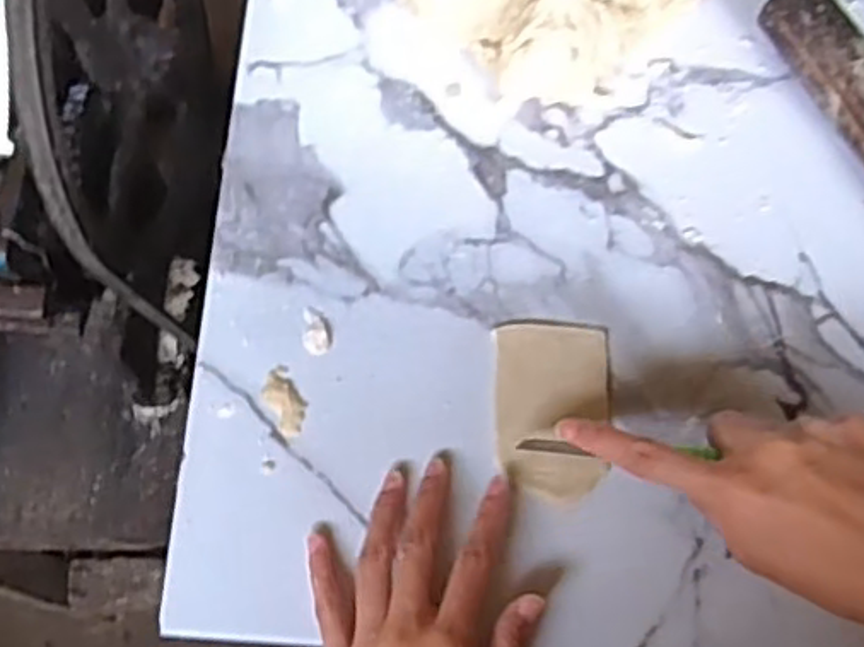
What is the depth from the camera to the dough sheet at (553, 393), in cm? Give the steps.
Opposite edges: (554, 322), (554, 502)
Actual span across the view ≈ 8.8 cm
Apparent span = 502 - 322 = 180 px
Focal length ≈ 970 px
Depth = focal length * actual span / apparent span = 970 * 8.8 / 180 = 47.4 cm
